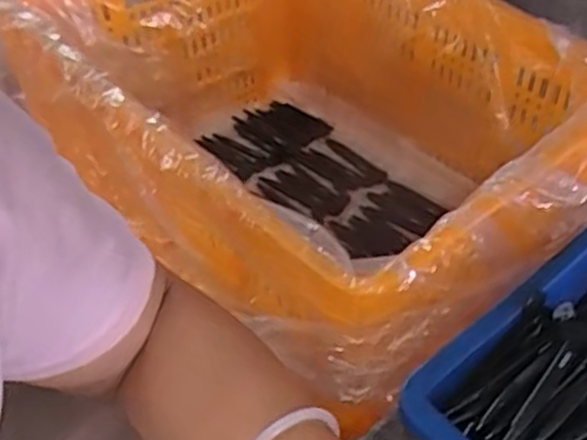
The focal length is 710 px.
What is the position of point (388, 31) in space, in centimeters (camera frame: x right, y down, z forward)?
(10.1, -20.0, 74.5)

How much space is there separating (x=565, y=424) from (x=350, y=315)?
13.6 centimetres

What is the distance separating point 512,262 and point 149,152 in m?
0.262

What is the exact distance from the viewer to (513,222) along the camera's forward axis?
0.466 metres

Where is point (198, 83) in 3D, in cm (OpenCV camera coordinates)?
(-10.7, -15.8, 84.3)

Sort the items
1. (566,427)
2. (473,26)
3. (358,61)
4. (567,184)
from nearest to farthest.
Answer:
(566,427), (567,184), (473,26), (358,61)

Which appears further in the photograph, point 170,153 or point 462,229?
point 170,153

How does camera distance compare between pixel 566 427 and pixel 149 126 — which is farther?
pixel 149 126

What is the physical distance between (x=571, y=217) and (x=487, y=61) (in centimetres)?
21.1

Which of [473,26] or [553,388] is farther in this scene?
[473,26]

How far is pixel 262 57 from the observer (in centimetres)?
84.6

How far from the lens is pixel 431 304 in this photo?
1.438 feet

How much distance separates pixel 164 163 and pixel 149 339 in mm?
158

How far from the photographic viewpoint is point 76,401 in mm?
1194

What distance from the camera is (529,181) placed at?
0.462m

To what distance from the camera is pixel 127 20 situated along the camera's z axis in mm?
754

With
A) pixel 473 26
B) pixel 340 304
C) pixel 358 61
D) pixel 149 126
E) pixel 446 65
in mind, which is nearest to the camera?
pixel 340 304

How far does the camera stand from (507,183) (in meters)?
0.457

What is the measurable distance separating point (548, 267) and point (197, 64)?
510 millimetres

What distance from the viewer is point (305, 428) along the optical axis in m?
0.343

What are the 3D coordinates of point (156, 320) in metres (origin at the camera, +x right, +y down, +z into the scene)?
(-0.070, 0.052, 0.381)

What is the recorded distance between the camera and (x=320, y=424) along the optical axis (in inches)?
13.74

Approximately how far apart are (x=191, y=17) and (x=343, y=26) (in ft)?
0.529
